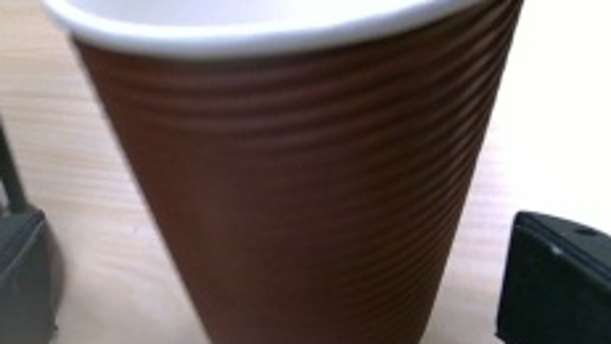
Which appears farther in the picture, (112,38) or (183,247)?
(183,247)

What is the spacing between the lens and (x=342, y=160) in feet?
0.322

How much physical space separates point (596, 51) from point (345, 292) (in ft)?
0.762

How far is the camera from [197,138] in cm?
9.6

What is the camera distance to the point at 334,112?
0.092 metres

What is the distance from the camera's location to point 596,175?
221 mm

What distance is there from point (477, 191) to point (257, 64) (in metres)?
0.150

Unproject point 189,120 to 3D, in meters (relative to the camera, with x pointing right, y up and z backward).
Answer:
(-0.019, 0.008, -0.094)

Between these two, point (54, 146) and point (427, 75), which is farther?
point (54, 146)

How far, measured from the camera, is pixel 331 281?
118mm

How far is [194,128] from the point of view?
0.095 m

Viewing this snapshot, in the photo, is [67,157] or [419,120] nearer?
[419,120]

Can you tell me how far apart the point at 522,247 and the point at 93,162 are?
0.203 metres

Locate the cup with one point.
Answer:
[300, 154]

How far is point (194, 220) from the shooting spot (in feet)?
0.371

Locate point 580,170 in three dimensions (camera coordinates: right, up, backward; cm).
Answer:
(9.8, 0.0, -22.4)

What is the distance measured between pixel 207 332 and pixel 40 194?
0.388 ft

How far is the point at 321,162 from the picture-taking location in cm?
9.7
